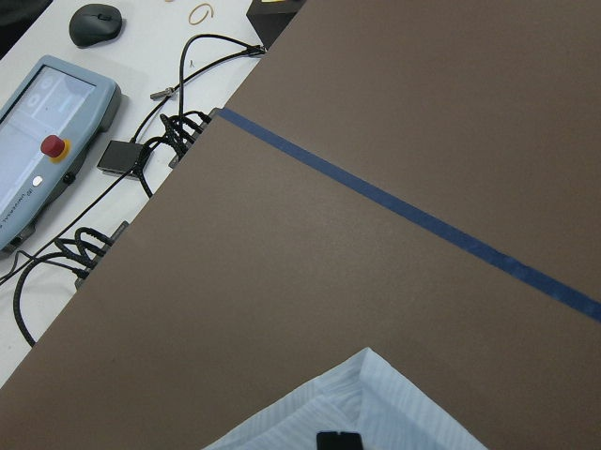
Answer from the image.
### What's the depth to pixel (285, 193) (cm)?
33.7 centimeters

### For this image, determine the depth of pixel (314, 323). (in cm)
28.5 centimeters

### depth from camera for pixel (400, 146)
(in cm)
31.6 centimeters

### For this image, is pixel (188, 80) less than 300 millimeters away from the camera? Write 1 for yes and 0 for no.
0

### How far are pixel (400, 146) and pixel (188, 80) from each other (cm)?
39.3 centimeters

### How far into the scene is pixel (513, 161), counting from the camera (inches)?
11.1 inches

